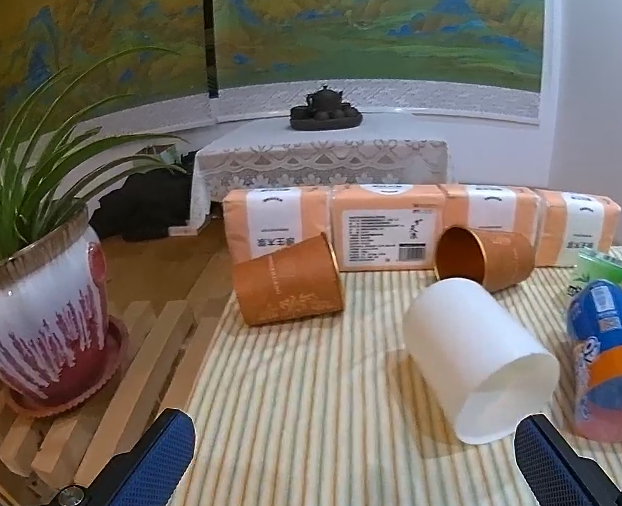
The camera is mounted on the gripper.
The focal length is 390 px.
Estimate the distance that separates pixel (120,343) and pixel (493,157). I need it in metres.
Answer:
Straight-line distance, pixel (120,343) to pixel (493,157): 1.76 metres.
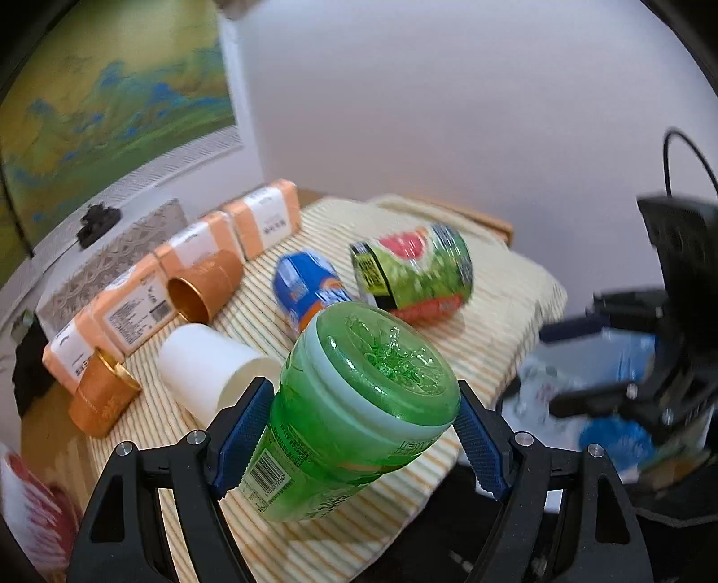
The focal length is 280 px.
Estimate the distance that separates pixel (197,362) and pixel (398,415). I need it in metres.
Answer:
Straight-line distance, pixel (197,362) to pixel (398,415): 0.16 metres.
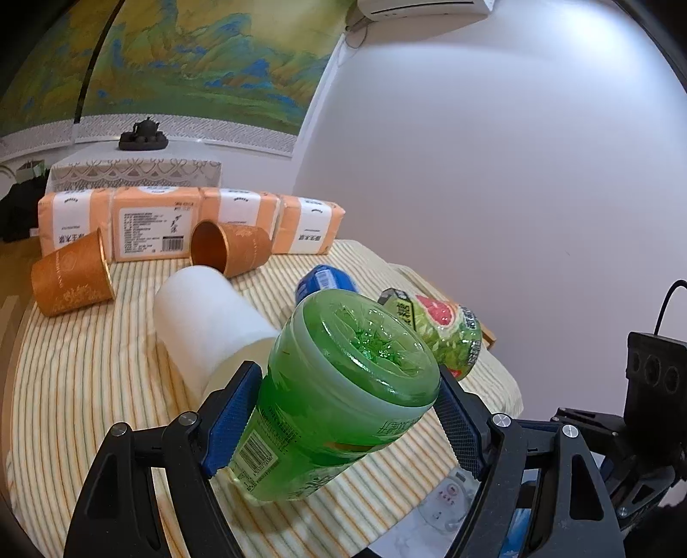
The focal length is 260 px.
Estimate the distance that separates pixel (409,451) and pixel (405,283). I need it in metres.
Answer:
Straight-line distance, pixel (409,451) to pixel (405,283): 0.33 metres.
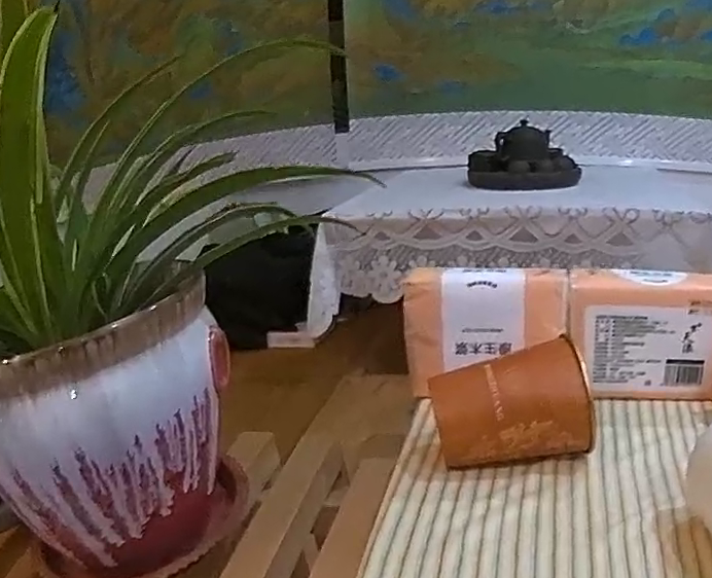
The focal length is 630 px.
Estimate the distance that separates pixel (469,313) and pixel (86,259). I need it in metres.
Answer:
Straight-line distance, pixel (469,313) to pixel (86,259): 0.25 metres.
